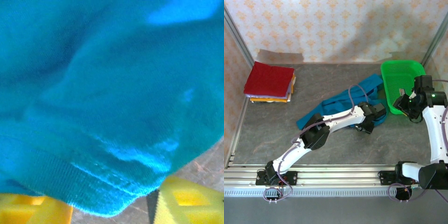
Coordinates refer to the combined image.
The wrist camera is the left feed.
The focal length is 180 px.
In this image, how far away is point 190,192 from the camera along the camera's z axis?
70mm

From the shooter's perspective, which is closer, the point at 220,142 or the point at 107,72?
the point at 107,72

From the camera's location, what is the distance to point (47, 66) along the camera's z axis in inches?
2.83

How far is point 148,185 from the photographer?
0.199 ft

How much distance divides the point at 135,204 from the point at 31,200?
2.21 inches

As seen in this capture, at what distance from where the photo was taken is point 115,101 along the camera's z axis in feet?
0.198

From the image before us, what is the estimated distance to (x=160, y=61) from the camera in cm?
6.2

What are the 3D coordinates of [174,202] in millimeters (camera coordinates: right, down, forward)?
(21, 31, 62)

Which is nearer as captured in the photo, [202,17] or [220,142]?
[202,17]

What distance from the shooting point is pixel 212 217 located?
58 millimetres

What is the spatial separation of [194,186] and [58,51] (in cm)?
7.5

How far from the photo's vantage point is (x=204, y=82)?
6.2cm

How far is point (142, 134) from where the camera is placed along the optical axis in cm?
5.8

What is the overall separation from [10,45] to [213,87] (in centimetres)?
7.6

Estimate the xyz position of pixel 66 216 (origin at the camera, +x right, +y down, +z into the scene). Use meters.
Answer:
(-0.020, 0.046, 0.079)

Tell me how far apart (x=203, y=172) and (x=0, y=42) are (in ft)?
0.364
